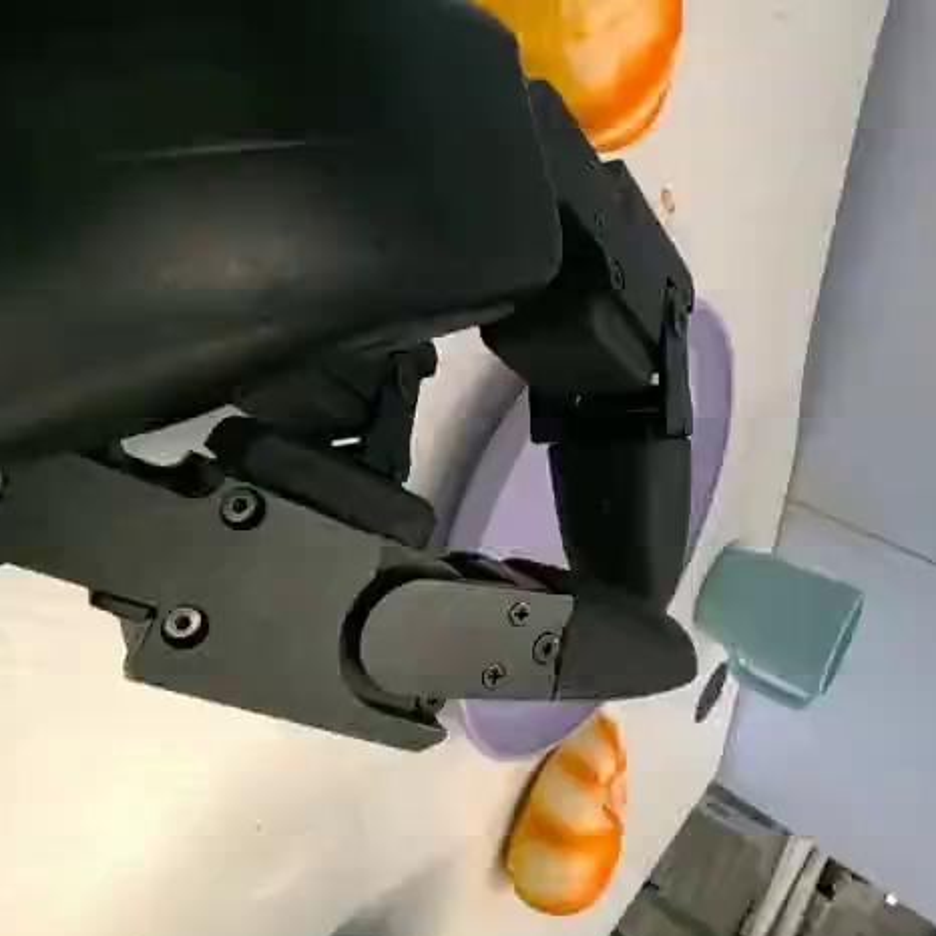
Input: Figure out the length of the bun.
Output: I'd guess 10.7 centimeters.
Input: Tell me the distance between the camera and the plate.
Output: The depth is 36.0 centimeters.
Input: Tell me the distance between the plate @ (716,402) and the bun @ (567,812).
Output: ~22.1 centimeters
